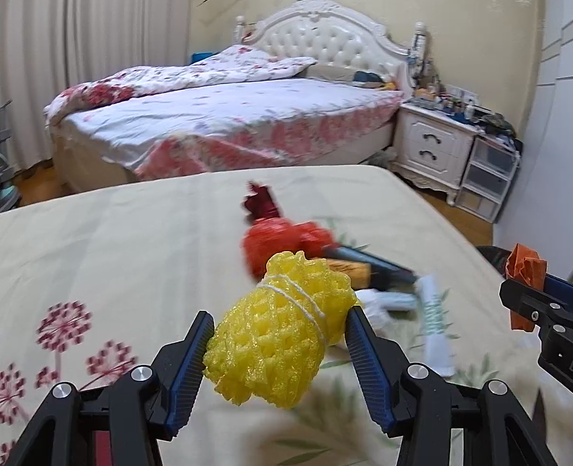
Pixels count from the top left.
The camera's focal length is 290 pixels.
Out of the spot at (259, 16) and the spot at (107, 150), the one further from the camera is the spot at (259, 16).
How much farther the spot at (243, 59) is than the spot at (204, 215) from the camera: one hundred eighty-three centimetres.
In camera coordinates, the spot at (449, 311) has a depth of twenty-two centimetres.
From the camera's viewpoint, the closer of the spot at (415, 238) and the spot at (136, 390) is the spot at (136, 390).
